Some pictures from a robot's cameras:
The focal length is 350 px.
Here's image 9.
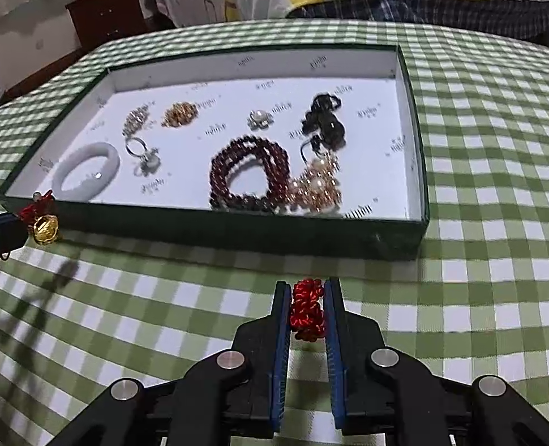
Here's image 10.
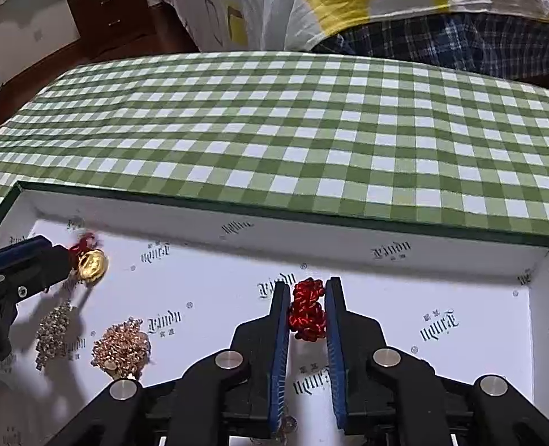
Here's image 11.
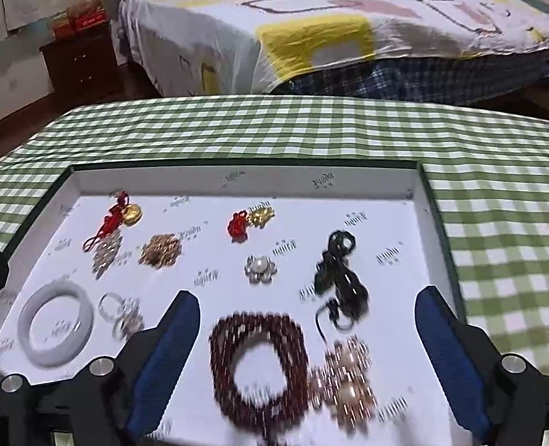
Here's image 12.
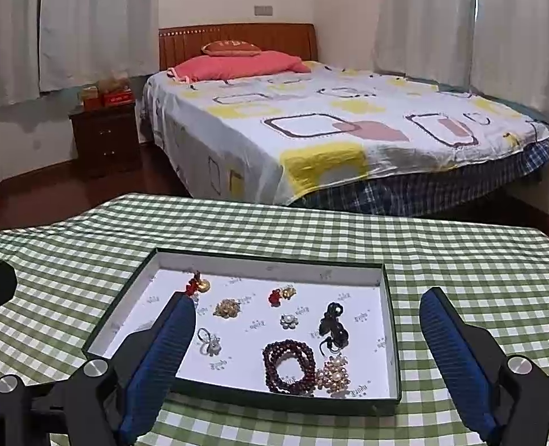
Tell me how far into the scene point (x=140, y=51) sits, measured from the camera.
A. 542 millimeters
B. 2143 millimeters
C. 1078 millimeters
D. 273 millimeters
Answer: B
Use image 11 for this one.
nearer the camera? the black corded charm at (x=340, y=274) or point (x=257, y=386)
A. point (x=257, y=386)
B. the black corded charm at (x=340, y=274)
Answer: A
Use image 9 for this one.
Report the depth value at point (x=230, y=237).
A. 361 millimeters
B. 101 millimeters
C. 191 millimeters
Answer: C
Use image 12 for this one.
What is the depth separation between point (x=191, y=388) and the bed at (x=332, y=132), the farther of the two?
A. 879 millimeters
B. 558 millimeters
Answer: B
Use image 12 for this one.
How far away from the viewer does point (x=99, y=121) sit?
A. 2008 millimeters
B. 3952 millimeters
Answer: A
